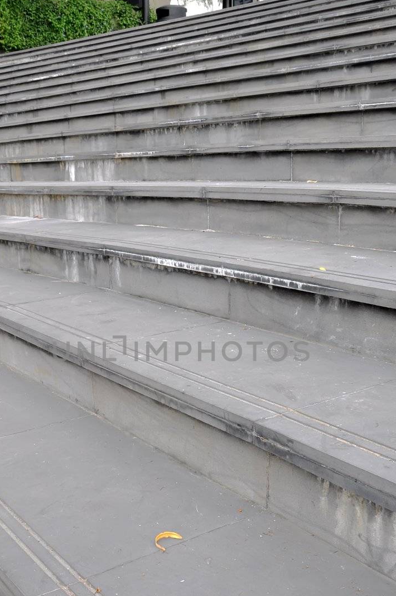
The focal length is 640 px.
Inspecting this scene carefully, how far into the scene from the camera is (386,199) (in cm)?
326

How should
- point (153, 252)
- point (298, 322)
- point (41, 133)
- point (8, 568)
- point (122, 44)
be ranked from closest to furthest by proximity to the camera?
point (8, 568)
point (298, 322)
point (153, 252)
point (41, 133)
point (122, 44)

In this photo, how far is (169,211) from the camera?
4708mm

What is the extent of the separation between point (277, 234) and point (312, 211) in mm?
307

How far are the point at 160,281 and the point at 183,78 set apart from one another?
488 cm

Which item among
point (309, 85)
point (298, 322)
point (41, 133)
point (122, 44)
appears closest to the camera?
point (298, 322)

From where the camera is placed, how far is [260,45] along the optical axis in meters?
7.89

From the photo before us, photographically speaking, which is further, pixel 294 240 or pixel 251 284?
pixel 294 240

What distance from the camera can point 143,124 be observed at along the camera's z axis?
257 inches

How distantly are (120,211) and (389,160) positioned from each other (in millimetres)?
2110

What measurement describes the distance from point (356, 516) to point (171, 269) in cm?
200

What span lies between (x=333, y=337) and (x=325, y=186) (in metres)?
1.44

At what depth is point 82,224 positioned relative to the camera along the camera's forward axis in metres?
5.26

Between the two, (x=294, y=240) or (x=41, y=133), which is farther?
(x=41, y=133)

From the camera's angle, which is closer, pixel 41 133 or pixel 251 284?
pixel 251 284

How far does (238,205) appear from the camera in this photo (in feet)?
13.7

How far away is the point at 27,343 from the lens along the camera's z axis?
10.9ft

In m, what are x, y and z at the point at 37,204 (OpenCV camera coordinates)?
(-1.49, -0.86, 5.98)

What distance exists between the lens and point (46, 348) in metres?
3.11

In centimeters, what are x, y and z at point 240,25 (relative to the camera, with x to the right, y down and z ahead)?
(61, -394, 967)

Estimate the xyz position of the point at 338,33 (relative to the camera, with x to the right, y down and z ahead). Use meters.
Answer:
(1.45, -2.72, 6.91)

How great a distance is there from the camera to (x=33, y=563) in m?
1.83

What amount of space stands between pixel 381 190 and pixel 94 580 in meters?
2.45
